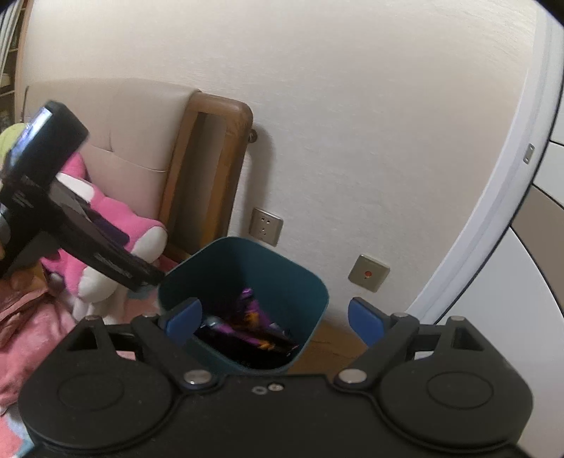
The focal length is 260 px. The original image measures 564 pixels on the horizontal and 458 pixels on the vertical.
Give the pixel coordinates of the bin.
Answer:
(310, 302)

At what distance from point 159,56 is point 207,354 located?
79.0 cm

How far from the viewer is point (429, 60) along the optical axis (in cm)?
36.7

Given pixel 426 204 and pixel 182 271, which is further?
pixel 426 204

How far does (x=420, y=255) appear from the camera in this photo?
57.3 cm

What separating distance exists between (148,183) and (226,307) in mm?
396

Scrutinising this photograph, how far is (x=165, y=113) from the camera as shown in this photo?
0.562m

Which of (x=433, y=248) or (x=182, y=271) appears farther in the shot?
(x=433, y=248)

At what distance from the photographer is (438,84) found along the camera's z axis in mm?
385

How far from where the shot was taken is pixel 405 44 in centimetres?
37.2

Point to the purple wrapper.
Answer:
(250, 317)

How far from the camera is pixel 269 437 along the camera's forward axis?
0.126ft

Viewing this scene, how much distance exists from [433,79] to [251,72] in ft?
1.353

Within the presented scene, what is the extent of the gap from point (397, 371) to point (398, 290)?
2.206 ft

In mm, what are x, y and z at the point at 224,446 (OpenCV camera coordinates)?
(-8, 37, 35)

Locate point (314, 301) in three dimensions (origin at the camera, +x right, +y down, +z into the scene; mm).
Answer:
(81, 114, 463)

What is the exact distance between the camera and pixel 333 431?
3.9cm

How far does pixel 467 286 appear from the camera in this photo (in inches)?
18.50

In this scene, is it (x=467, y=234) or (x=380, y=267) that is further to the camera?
(x=380, y=267)
